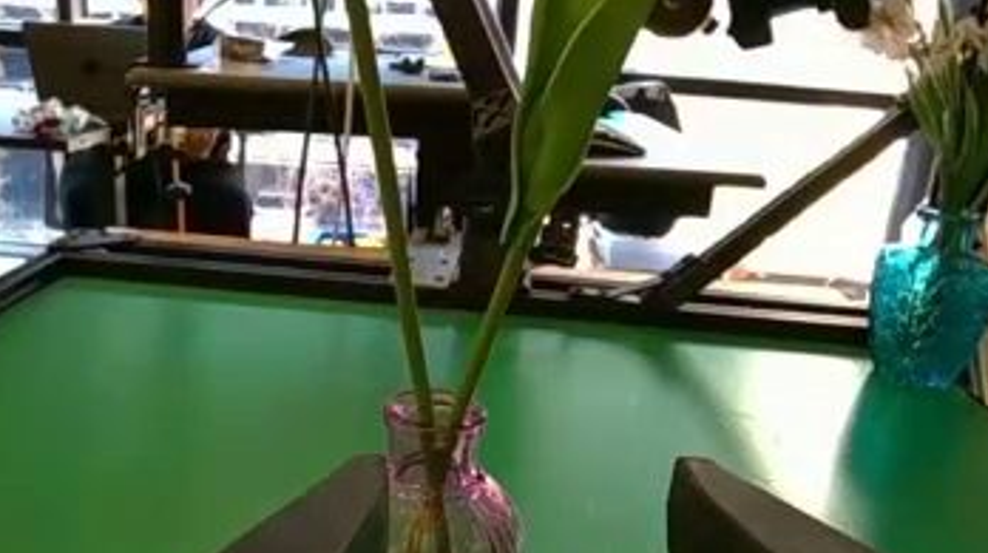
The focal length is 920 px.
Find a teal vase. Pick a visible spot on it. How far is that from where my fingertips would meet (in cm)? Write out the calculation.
Where the fingertips would meet: at (536, 496), depth ≈ 11.0 cm
Teal vase: at (932, 302), depth ≈ 67.1 cm
Forward = object depth - fingertip depth = 67.1 - 11.0 = 56.1 cm
Right of the fingertips ≈ 34.3 cm
Down from the fingertips ≈ -4.4 cm
Straight-line distance = √(forward² + right² + down²) = √(56.1² + 34.3² + (-4.4)²) = 65.9 cm
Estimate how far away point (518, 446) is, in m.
0.543
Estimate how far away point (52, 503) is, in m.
0.440
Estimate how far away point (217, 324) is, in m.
0.693
